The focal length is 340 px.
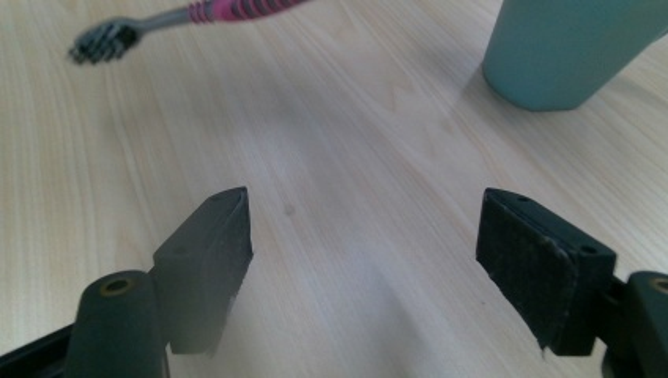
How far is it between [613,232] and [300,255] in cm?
16.1

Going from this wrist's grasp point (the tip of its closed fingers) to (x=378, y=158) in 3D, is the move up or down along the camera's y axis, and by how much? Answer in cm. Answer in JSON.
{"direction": "up", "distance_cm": 2.4}

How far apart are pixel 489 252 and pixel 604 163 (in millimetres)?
157

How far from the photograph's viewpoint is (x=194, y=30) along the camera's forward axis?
0.831 ft

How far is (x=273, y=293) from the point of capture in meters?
0.15

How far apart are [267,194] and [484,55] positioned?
0.585 feet

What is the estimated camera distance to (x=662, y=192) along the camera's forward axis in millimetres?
189

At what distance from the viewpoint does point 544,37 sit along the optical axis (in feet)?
0.59

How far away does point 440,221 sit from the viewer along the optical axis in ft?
0.58

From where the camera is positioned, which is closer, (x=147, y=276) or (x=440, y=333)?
(x=147, y=276)

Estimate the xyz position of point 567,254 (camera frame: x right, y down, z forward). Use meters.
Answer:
(0.047, 0.013, 0.068)

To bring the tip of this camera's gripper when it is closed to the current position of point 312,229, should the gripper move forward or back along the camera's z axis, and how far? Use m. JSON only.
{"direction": "forward", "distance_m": 0.060}

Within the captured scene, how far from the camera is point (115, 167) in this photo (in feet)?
0.61

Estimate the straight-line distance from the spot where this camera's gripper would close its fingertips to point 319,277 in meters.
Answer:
0.06

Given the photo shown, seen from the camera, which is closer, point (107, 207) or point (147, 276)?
point (147, 276)

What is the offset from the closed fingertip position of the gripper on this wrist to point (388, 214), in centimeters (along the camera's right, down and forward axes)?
(2.0, 0.7, 6.5)

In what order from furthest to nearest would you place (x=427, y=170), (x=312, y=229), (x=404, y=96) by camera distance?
(x=404, y=96) > (x=427, y=170) > (x=312, y=229)

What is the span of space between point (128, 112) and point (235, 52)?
0.268 feet

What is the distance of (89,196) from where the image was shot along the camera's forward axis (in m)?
0.18

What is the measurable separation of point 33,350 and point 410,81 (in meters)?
0.22

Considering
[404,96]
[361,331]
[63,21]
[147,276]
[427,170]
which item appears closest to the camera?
[147,276]

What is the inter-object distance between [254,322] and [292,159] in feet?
0.29

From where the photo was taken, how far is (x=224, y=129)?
204 millimetres

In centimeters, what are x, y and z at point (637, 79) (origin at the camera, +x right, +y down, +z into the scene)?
(21.2, -7.6, 23.7)

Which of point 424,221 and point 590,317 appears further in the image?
point 424,221

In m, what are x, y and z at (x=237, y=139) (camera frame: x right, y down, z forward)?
(-0.056, -0.029, 0.201)

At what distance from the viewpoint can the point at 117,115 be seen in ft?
0.68
